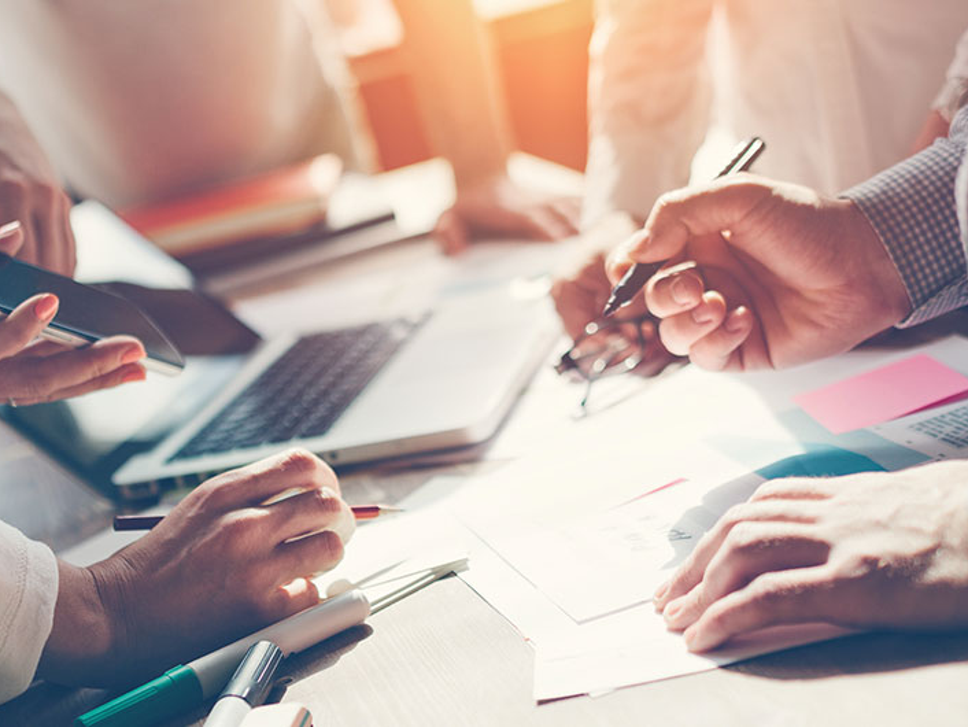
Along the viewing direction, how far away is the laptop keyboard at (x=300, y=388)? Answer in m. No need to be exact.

About 0.66 m.

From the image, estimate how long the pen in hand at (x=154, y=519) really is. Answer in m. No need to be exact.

About 0.12 m.

